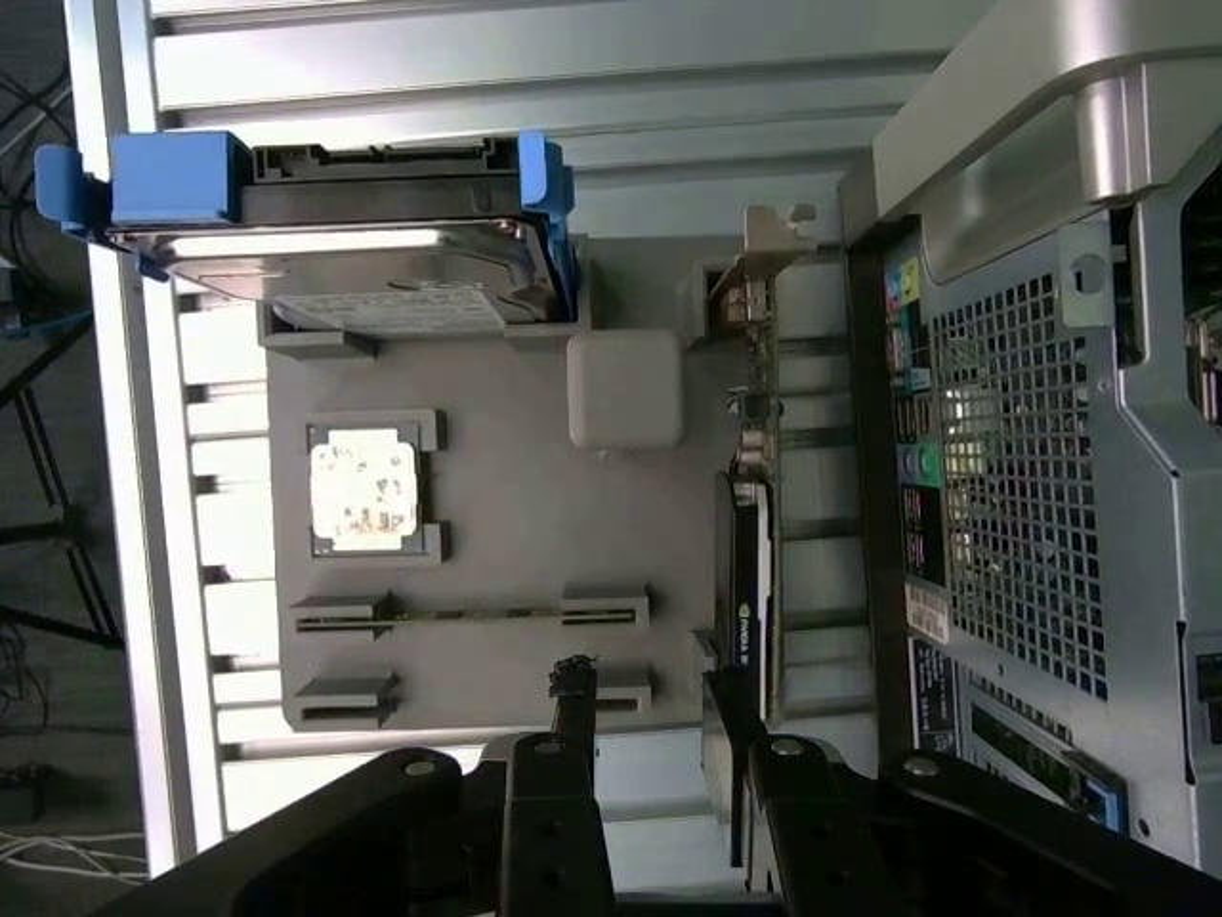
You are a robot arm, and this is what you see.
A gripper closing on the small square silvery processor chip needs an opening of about 4.4cm.
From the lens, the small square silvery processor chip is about 30.7cm away.
